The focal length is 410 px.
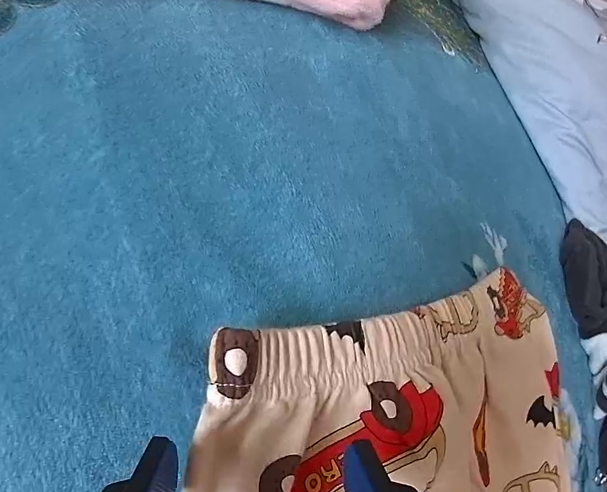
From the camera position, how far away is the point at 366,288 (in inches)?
7.44

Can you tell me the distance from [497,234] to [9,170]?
0.964 feet

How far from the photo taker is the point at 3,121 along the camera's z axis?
0.408 ft

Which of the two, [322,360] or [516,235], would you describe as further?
[516,235]

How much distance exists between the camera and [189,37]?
193 millimetres

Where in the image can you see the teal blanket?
[49, 202]

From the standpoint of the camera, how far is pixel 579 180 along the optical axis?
37.6cm

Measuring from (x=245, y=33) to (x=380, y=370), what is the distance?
194mm

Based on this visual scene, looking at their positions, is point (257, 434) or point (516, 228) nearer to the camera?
point (257, 434)

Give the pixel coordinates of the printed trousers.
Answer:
[386,456]

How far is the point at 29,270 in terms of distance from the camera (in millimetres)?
113

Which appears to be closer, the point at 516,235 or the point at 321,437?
the point at 321,437

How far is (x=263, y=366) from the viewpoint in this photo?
0.130m

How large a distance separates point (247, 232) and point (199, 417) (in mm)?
75

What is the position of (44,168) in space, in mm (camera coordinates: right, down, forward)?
(-92, -33, 128)

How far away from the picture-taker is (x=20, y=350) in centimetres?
10.2

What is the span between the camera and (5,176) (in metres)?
0.118

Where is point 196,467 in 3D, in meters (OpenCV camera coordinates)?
(-0.033, 0.068, 0.112)

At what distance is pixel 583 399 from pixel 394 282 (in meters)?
0.251

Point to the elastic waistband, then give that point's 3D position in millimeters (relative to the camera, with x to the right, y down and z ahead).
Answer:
(337, 339), at (13, 34, 149)
